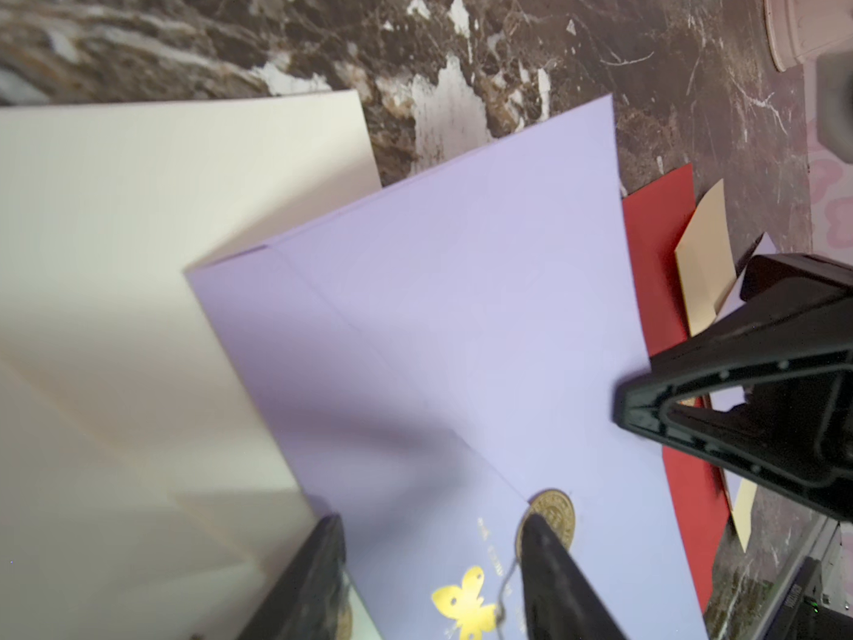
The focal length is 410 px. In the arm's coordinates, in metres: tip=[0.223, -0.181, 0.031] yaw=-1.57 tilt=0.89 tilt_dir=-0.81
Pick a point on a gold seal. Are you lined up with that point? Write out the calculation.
Gold seal: at (551, 502)
Where the gripper would land if lowered straight down: (395, 516)
Error right in the picture ≈ 0.057 m
Error up in the picture ≈ -0.007 m, ignoring height (the point only appears above the landing spot because of the viewpoint)
Picture right, in the arm's axes = (cos(yaw), sin(yaw)) = (cos(-1.57), sin(-1.57)) = (0.001, -1.000)
Picture up, in the arm's axes = (-sin(yaw), cos(yaw)) = (1.000, 0.001)
Move = error right * picture right + error up * picture up = 0.057 * (0.001, -1.000) + (-0.007) * (1.000, 0.001) = (-0.007, -0.057) m
New position = tip + move = (0.223, -0.181) + (-0.007, -0.057) = (0.216, -0.238) m
Distance to move = sqrt((-0.007)^2 + (-0.057)^2) = 0.057 m
Lined up (within 0.02 m)? 0.057 >= 0.02, so no
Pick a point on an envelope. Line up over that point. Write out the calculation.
Envelope: at (429, 330)
Where the gripper would land if lowered straight down: (395, 516)
Error right in the picture ≈ 0.006 m
Error up in the picture ≈ 0.045 m
Picture right, in the arm's axes = (cos(yaw), sin(yaw)) = (cos(-1.57), sin(-1.57)) = (0.001, -1.000)
Picture up, in the arm's axes = (-sin(yaw), cos(yaw)) = (1.000, 0.001)
Move = error right * picture right + error up * picture up = 0.006 * (0.001, -1.000) + 0.045 * (1.000, 0.001) = (0.045, -0.006) m
New position = tip + move = (0.223, -0.181) + (0.045, -0.006) = (0.268, -0.187) m
Distance to move = sqrt(0.045^2 + (-0.006)^2) = 0.045 m
Lined up to begin with (within 0.02 m)? 0.045 >= 0.02, so no
